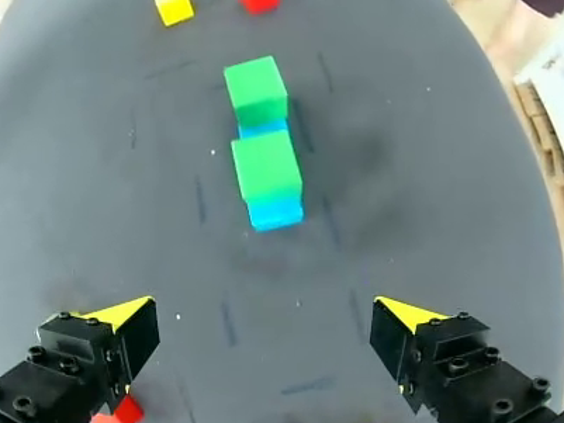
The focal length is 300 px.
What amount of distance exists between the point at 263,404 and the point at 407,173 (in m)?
0.194

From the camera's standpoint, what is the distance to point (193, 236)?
0.649 ft

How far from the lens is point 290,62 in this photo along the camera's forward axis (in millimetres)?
224

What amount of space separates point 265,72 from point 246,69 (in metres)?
0.011

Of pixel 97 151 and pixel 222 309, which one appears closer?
pixel 222 309

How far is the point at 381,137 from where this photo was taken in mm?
209

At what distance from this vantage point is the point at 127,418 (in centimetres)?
15.0

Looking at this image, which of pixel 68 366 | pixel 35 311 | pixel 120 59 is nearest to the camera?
pixel 68 366

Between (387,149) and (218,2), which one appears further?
(218,2)

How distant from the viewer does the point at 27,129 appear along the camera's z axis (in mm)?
222

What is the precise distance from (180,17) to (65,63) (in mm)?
147

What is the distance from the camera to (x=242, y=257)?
0.195m

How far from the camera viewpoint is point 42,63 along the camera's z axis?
241 millimetres

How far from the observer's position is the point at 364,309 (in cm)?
18.6

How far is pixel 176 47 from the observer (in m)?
0.232

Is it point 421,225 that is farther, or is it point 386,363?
point 421,225

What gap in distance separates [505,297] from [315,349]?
15.9 cm

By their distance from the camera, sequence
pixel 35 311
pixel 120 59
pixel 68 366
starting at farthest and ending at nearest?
pixel 120 59 → pixel 35 311 → pixel 68 366

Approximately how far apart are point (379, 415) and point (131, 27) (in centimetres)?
42.0

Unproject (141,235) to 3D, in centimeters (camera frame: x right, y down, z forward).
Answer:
(-10.2, 1.8, 19.8)

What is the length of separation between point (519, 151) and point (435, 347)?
24.4cm

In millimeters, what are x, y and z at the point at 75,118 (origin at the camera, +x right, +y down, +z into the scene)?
(-195, -86, 221)

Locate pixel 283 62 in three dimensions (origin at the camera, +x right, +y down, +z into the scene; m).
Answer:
(0.002, -0.123, 0.224)
